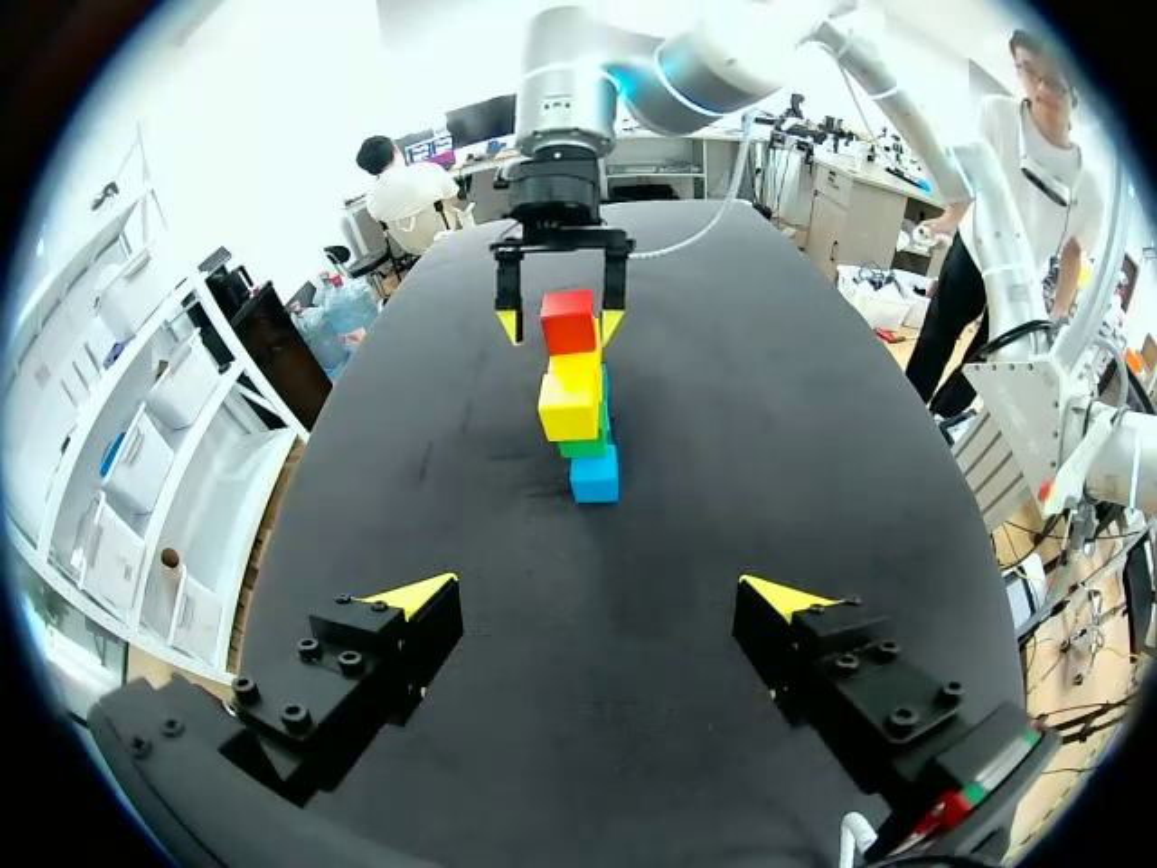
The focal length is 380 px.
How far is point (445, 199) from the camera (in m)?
1.62
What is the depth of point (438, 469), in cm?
30.4
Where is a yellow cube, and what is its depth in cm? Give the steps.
Location: (568, 411)
Opposite edges: (538, 405), (600, 410)
Apparent size = √((600 - 538)² + (410 - 405)²) = 62 px
True size ≈ 3.4 cm
Distance = focal length × true size / apparent size = 380 × 3.4 / 62 = 20.8 cm
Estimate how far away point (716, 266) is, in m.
0.47
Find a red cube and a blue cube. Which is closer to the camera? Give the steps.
Red cube: at (568, 311), depth ≈ 21.4 cm
Blue cube: at (592, 474), depth ≈ 24.9 cm
Comparison: 21.4 < 24.9
Closer to the camera: red cube
